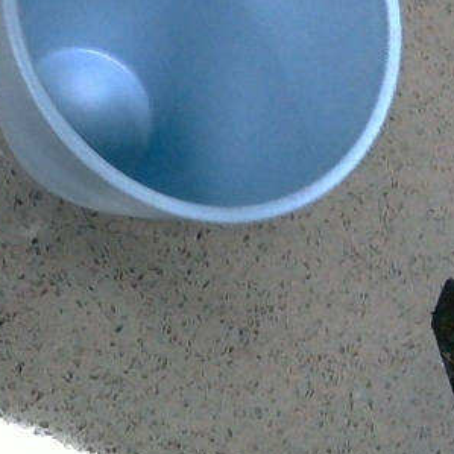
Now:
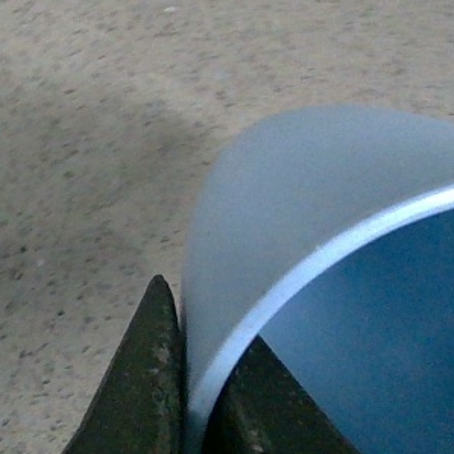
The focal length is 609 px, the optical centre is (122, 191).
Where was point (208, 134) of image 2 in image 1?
out of view
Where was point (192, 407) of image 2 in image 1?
on the gripper
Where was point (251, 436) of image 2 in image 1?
on the gripper
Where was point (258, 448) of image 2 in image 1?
on the gripper
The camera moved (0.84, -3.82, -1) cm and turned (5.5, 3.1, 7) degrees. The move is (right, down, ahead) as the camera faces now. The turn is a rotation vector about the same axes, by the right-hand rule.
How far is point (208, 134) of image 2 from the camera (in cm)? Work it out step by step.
Match in image 1: out of view, so can't triangulate
Depth by eye ≈ 26.3 cm
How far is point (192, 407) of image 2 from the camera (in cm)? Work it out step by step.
Match in image 1: it moves with the camera, so can't triangulate
Depth by eye ≈ 7.3 cm
